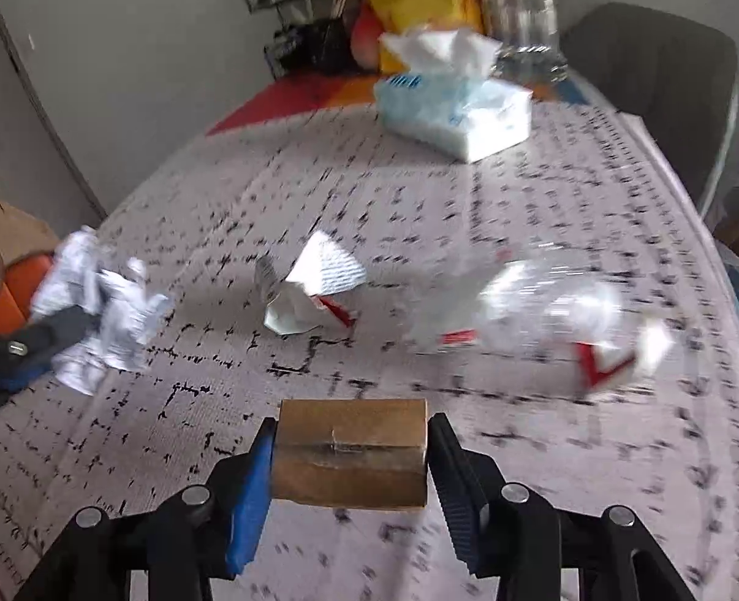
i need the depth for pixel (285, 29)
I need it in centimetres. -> Roughly 76.3 centimeters.
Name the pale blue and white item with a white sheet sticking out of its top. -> A pack of tissues
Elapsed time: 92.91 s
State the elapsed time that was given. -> 92.91 s
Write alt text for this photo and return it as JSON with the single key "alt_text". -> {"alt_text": "A robot gripper holds a small brown cardboard block above a table with a script-patterned cloth, scattered with crumpled paper and plastic."}
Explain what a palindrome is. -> A palindrome is a word or phrase that reads the same forwards and backwards, such as "level".
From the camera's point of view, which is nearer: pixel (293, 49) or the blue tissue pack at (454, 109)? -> The blue tissue pack at (454, 109).
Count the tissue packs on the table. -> One tissue pack
